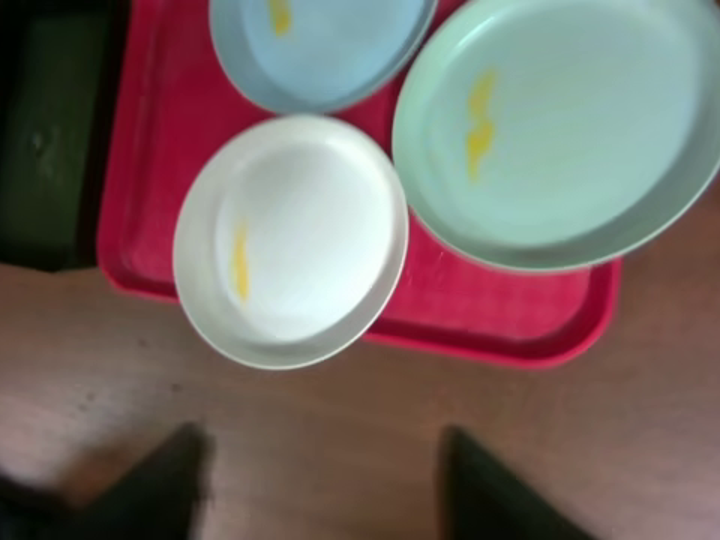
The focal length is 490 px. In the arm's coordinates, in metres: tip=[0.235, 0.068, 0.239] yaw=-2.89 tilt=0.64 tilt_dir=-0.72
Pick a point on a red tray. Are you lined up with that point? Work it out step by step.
Red tray: pixel (471, 312)
Where the gripper would land, going straight down: (463, 354)
Gap right in the image ≈ 0.005 m
Gap up in the image ≈ 0.027 m
Image right, in the arm's axes = (cos(yaw), sin(yaw)) = (cos(-2.89), sin(-2.89)) = (-0.969, -0.249)
Image up, in the arm's axes = (-sin(yaw), cos(yaw)) = (0.249, -0.969)
Move = gap right * image right + gap up * image up = 0.005 * (-0.969, -0.249) + 0.027 * (0.249, -0.969) = (0.002, -0.027) m
Goal = tip + move = (0.235, 0.068) + (0.002, -0.027) = (0.237, 0.041) m
Length of the move = sqrt(0.002^2 + (-0.027)^2) = 0.027 m
Lined up (within 0.02 m)? 0.027 >= 0.02, so no
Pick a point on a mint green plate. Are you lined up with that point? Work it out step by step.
Mint green plate: pixel (572, 102)
Where the gripper would land, going straight down: (463, 354)
Gap right in the image ≈ 0.069 m
Gap up in the image ≈ 0.157 m
Image right, in the arm's axes = (cos(yaw), sin(yaw)) = (cos(-2.89), sin(-2.89)) = (-0.969, -0.249)
Image up, in the arm's axes = (-sin(yaw), cos(yaw)) = (0.249, -0.969)
Move = gap right * image right + gap up * image up = 0.069 * (-0.969, -0.249) + 0.157 * (0.249, -0.969) = (-0.028, -0.169) m
Goal = tip + move = (0.235, 0.068) + (-0.028, -0.169) = (0.207, -0.101) m
Length of the move = sqrt((-0.028)^2 + (-0.169)^2) = 0.171 m
Lined up (within 0.02 m)? 0.171 >= 0.02, so no
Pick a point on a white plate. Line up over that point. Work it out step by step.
White plate: pixel (291, 233)
Where the gripper would land, going straight down: (463, 354)
Gap right in the image ≈ -0.126 m
Gap up in the image ≈ 0.086 m
Image right, in the arm's axes = (cos(yaw), sin(yaw)) = (cos(-2.89), sin(-2.89)) = (-0.969, -0.249)
Image up, in the arm's axes = (-sin(yaw), cos(yaw)) = (0.249, -0.969)
Move = gap right * image right + gap up * image up = -0.126 * (-0.969, -0.249) + 0.086 * (0.249, -0.969) = (0.144, -0.052) m
Goal = tip + move = (0.235, 0.068) + (0.144, -0.052) = (0.379, 0.016) m
Length of the move = sqrt(0.144^2 + (-0.052)^2) = 0.153 m
Lined up before the move (within 0.02 m)? 0.153 >= 0.02, so no
